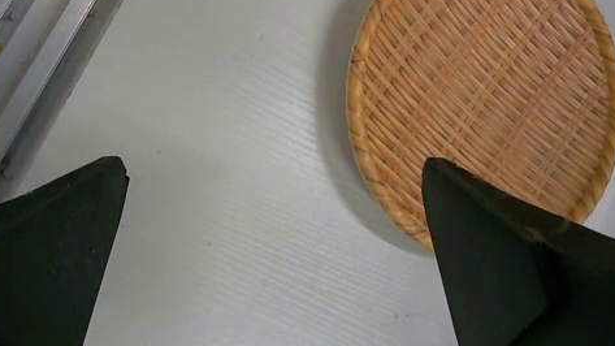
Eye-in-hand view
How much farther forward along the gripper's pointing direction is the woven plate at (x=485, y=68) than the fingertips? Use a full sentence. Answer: The gripper's remaining advance to be level with the woven plate at (x=485, y=68) is 112 millimeters.
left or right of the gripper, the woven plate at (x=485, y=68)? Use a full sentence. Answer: With the gripper as reference, the woven plate at (x=485, y=68) sits to the right.
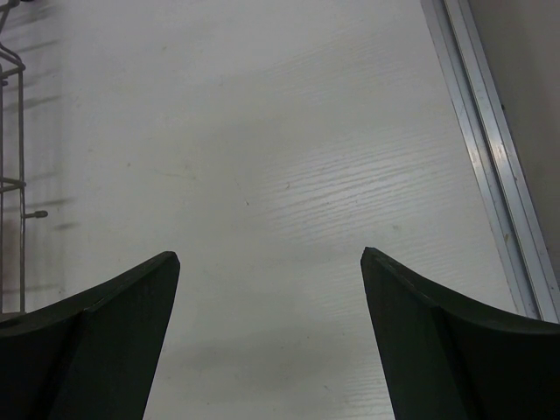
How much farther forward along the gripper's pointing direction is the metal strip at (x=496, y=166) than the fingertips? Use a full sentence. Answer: The gripper's remaining advance to be level with the metal strip at (x=496, y=166) is 121 millimeters.
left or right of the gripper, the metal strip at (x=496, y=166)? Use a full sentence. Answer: With the gripper as reference, the metal strip at (x=496, y=166) sits to the right.
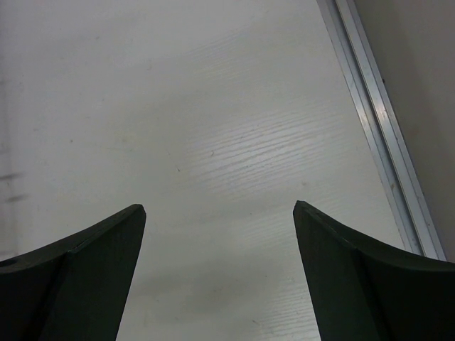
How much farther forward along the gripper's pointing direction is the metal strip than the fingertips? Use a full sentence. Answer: The gripper's remaining advance to be level with the metal strip is 200 millimeters.
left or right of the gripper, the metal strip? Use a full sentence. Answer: With the gripper as reference, the metal strip sits to the right.
